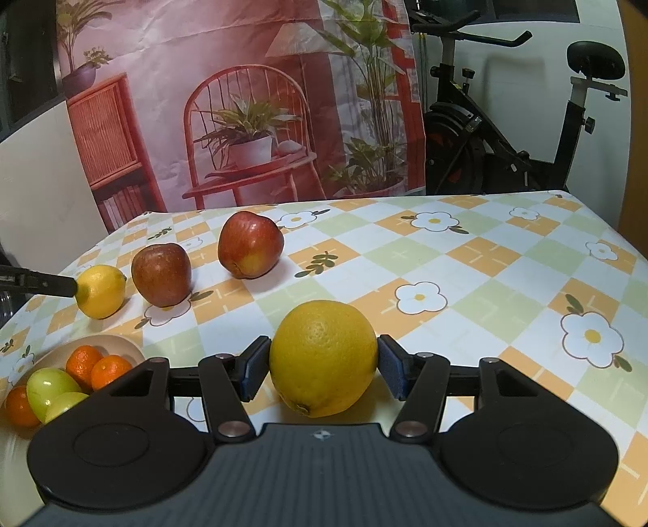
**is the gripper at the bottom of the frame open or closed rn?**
open, around a yellow fruit

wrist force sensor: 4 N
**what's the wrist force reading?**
The wrist force sensor reads 4 N.

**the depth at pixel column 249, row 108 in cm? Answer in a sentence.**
As far as I can tell, pixel column 249, row 108 is 82.8 cm from the camera.

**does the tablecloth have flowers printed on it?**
yes, white flowers

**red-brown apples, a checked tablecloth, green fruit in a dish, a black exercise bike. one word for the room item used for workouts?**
bike

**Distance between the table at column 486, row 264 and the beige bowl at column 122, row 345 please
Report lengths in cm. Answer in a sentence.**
The distance of the table at column 486, row 264 from the beige bowl at column 122, row 345 is about 31.4 cm.

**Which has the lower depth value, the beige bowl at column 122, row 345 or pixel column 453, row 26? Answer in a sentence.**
For the beige bowl at column 122, row 345 versus pixel column 453, row 26, closer to the camera is the beige bowl at column 122, row 345.

